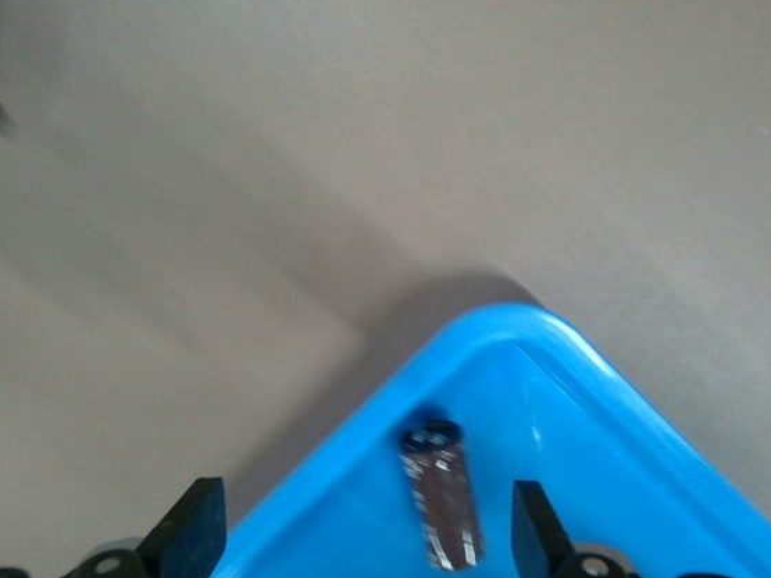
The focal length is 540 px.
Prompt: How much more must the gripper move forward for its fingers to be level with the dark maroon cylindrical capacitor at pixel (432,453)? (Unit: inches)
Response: 2.4

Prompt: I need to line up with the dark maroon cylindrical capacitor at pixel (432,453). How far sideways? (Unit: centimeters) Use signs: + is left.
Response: -2.3

